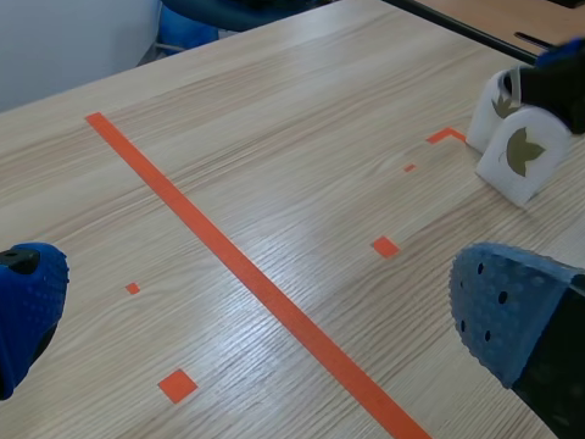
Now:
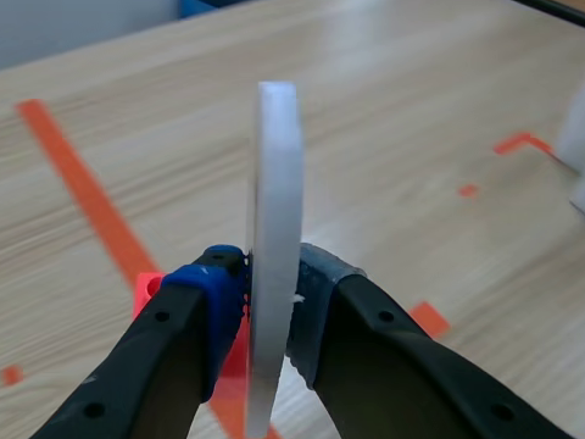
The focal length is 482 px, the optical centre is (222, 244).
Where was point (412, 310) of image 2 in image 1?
[374, 242]
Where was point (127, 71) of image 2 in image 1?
[161, 90]
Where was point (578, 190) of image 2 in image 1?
[479, 164]
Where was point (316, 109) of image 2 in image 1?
[303, 115]
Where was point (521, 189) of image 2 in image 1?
[444, 166]
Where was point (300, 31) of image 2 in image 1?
[286, 55]
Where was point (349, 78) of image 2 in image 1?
[325, 92]
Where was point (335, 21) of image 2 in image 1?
[311, 47]
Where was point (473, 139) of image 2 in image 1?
[413, 133]
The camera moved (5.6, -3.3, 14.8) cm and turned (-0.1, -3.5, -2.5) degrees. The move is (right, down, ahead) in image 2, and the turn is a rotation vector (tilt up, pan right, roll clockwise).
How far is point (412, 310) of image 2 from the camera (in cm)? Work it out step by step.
Same point in image 1: (374, 242)
Lens distortion: small
With the camera's turn undone = (374, 242) rotated by (0.1, 3.5, 2.5) degrees = (407, 249)
Shift in y = 249 - 310 = -61 px
Pixels from centre = 249 - 244 = 5 px
Depth = (focal length * move down - pixels from centre * move ahead) / shift = (482 * (-3.3) - 5 * 14.8) / (-61) = (-1590.6 - 74) / (-61) = -1664.6 / (-61) = 27.3 cm
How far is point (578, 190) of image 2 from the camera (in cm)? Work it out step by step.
Same point in image 1: (479, 164)
Lens distortion: small
With the camera's turn undone = (479, 164) rotated by (0.1, 3.5, 2.5) degrees = (522, 173)
Shift in x = 522 - 578 = -56 px
Pixels from centre = 522 - 222 = 300 px
Depth = (focal length * move right - pixels from centre * move ahead) / shift = (482 * 5.6 - 300 * 14.8) / (-56) = (2699.2 - 4440) / (-56) = -1740.8 / (-56) = 31.1 cm
